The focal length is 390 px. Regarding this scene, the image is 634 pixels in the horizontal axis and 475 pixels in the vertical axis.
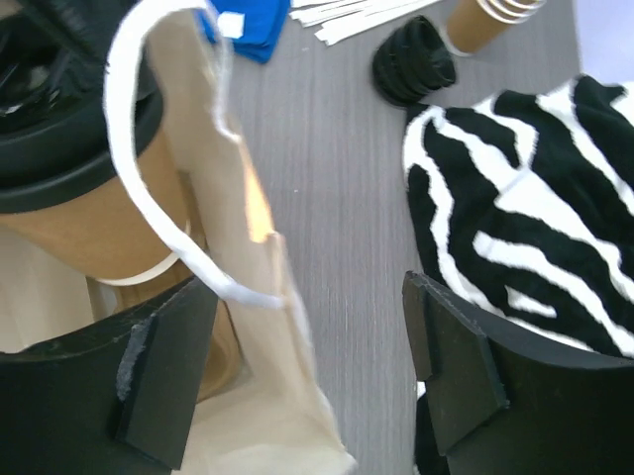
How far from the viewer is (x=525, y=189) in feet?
1.314

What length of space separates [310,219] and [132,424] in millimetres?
373

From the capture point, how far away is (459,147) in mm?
463

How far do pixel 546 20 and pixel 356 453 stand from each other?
2.394 ft

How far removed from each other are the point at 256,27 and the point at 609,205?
42.6 centimetres

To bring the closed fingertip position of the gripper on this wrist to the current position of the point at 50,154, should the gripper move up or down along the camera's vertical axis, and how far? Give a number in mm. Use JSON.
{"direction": "up", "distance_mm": 44}

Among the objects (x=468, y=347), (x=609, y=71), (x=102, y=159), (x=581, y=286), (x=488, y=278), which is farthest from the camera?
(x=609, y=71)

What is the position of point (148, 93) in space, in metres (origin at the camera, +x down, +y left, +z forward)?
(-0.053, 0.063, 0.141)

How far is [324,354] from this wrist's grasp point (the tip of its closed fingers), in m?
0.302

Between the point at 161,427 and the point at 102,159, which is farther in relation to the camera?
the point at 102,159

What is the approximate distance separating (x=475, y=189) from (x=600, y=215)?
0.123 metres

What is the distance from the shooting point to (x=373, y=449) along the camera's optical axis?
1.399 feet

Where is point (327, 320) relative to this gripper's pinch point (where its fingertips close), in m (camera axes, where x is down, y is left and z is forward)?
(0.076, -0.013, 0.288)

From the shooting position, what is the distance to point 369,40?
0.527 m

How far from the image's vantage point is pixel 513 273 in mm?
388

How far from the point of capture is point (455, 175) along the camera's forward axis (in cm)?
46.1

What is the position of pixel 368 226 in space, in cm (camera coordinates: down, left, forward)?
(-1.3, -6.0, 47.5)

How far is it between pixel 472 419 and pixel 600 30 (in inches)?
30.78

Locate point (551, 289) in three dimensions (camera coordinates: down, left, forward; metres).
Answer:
(0.049, -0.219, 0.362)

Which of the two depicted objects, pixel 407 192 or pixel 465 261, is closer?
pixel 465 261

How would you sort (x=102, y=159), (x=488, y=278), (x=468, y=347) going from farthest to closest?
(x=488, y=278)
(x=102, y=159)
(x=468, y=347)

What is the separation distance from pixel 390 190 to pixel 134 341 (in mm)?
434

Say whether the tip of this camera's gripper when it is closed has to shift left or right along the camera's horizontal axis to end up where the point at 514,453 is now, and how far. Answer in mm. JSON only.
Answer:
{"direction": "right", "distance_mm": 42}

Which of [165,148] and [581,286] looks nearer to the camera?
[165,148]

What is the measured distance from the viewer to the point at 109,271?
186 mm

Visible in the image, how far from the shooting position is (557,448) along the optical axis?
6.5 centimetres

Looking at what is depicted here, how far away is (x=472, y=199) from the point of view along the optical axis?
442mm
